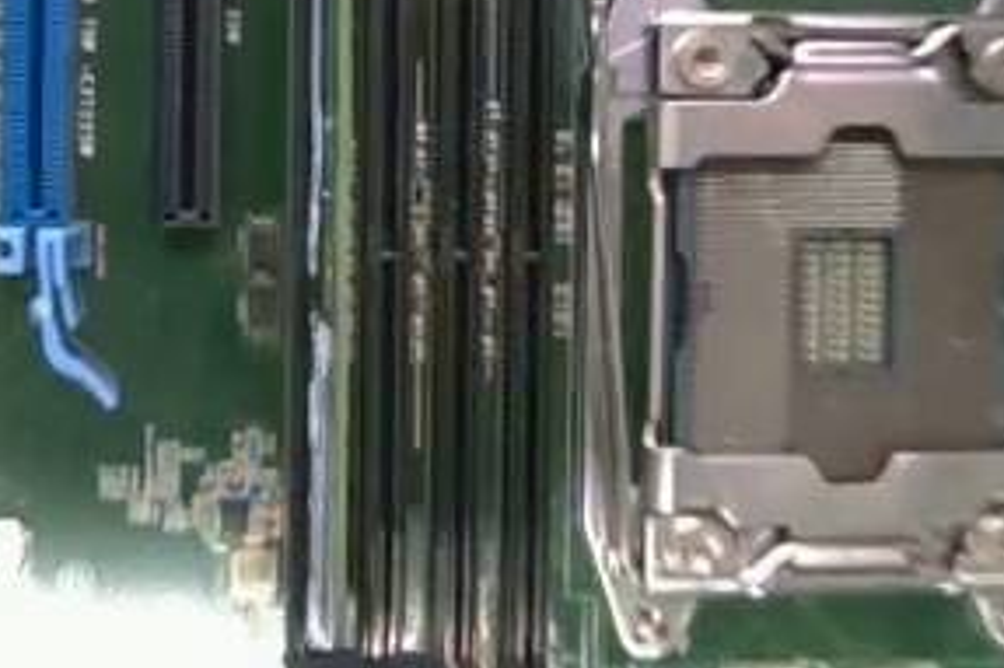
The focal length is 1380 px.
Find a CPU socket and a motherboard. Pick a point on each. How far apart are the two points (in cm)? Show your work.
CPU socket: pixel (844, 306), depth ~ 19.9 cm
Motherboard: pixel (113, 26), depth ~ 19.6 cm
Offset in the image plane ~ 11.3 cm
Depth offset = 19.9 - 19.6 = 0.3 cm
Straight-line distance = sqrt(offset in the image plane**2 + depth offset**2) = sqrt(11.3**2 + 0.3**2) = 11.3 cm
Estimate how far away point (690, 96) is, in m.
0.196
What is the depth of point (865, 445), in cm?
20.0
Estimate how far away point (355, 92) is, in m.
0.196
